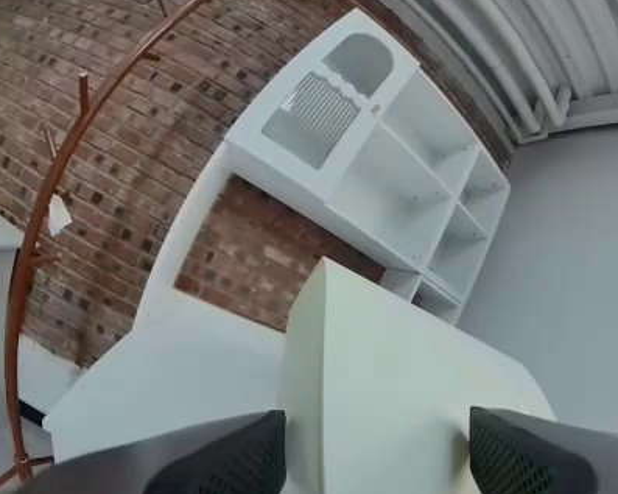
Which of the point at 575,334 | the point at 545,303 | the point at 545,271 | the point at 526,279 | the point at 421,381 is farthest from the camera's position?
the point at 526,279

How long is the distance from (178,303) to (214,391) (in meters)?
0.39

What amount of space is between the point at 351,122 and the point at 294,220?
0.42 metres

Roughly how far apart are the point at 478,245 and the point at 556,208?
63.7 centimetres

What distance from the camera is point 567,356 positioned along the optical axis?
20.07 inches

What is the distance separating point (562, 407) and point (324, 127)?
131.2cm

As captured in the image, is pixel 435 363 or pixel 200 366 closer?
pixel 435 363

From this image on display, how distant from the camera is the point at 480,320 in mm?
973

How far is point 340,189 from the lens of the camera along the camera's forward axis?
92.0 cm

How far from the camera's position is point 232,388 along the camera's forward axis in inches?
20.88

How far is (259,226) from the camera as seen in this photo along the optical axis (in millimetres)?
922

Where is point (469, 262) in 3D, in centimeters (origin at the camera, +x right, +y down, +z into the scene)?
(68.8, 4.7, 86.8)

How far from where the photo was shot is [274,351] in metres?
0.85

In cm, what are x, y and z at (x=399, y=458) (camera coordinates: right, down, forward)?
(2.7, 7.3, 5.7)

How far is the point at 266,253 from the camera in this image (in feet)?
3.05

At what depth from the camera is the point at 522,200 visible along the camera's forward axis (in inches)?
43.00

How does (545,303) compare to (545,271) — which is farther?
(545,271)
